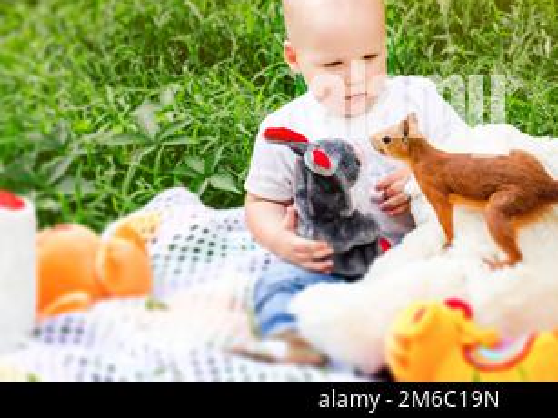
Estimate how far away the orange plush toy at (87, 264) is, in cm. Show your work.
Edges: (36, 270), (151, 270)
Real size ≈ 11.9 cm
Size in the image = 151 − 36 = 115 px
Focal length ≈ 2880 px
Depth = focal length × real size / size in the image = 2880 × 11.9 / 115 = 298.0 cm
